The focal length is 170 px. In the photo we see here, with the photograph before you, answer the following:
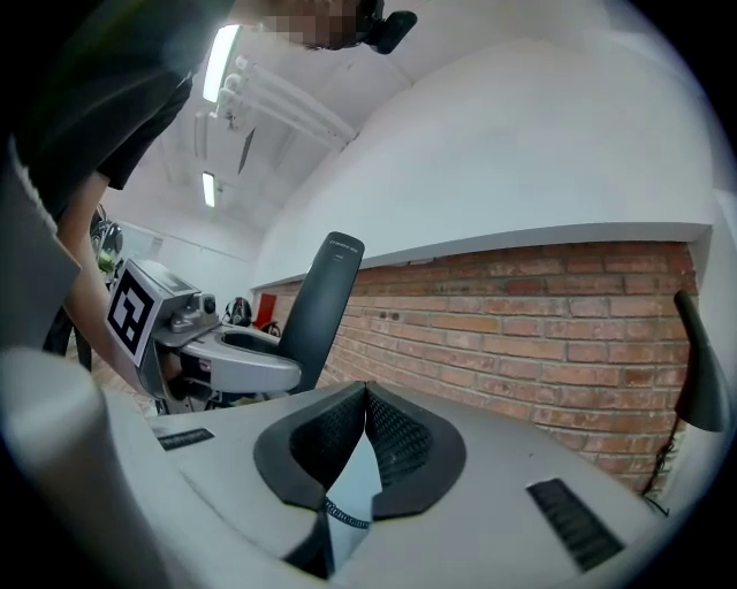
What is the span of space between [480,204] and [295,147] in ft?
8.093

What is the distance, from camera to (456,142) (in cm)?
50.3

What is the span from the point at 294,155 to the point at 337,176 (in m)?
1.325

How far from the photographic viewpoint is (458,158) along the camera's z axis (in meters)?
0.486

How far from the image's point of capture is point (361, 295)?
0.910 meters

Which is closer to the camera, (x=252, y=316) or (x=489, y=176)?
(x=489, y=176)

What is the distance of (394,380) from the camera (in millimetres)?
644

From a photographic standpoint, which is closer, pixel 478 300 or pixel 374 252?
pixel 478 300

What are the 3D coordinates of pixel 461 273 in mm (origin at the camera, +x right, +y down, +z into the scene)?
(320, -75, 552)

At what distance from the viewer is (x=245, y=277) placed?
3.854 m

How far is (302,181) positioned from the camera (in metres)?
2.372

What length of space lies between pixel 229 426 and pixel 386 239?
0.683 m

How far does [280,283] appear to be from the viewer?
1958 millimetres

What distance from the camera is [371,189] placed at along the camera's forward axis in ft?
2.766

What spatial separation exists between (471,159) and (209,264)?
200.69 inches

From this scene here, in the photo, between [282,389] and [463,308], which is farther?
[463,308]

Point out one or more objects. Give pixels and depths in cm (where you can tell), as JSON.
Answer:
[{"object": "cord", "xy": [342, 515]}, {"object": "handset", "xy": [318, 300], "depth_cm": 15.9}]

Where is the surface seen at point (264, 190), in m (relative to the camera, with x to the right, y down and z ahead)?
(-1.856, -1.893, 2.599)
